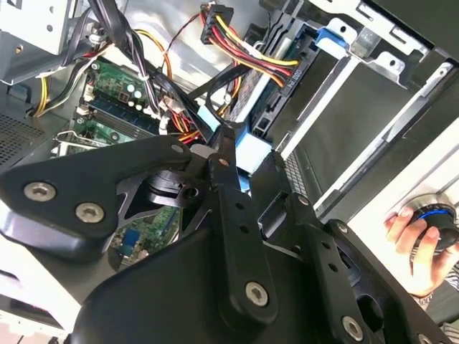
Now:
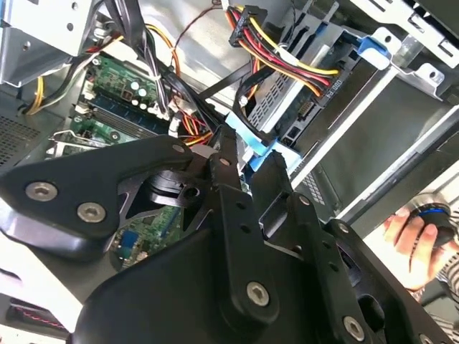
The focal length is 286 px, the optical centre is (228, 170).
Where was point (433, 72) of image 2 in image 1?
[393, 61]
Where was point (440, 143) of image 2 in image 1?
[405, 130]
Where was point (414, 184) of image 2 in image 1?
[385, 173]
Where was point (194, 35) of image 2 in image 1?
[186, 39]
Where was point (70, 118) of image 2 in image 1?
[74, 120]
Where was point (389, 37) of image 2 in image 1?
[343, 27]
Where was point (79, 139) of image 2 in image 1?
[81, 139]
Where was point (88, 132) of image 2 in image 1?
[89, 133]
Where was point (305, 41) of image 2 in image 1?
[277, 38]
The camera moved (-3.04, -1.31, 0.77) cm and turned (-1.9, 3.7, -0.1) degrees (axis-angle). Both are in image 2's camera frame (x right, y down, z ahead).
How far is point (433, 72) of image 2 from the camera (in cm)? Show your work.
Same point in image 1: (393, 61)
Lens distortion: small
Without the rotation = (393, 61) rotated by (1.9, -3.7, 0.1) degrees = (371, 54)
Shift in x = 371 - 433 = -62 px
Pixels from centre = 371 - 228 = 143 px
Depth = (focal length * move right - pixels from centre * move ahead) / shift = (286 * (-3.04) - 143 * 0.77) / (-62) = (-869.44 - 110.11) / (-62) = -979.55 / (-62) = 15.8 cm
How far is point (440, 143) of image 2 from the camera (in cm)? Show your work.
Same point in image 1: (405, 130)
Lens distortion: small
Without the rotation = (405, 130) rotated by (1.9, -3.7, 0.1) degrees = (381, 122)
Shift in x = 381 - 440 = -59 px
Pixels from centre = 381 - 228 = 153 px
Depth = (focal length * move right - pixels from centre * move ahead) / shift = (286 * (-3.04) - 153 * 0.77) / (-59) = (-869.44 - 117.81) / (-59) = -987.25 / (-59) = 16.7 cm
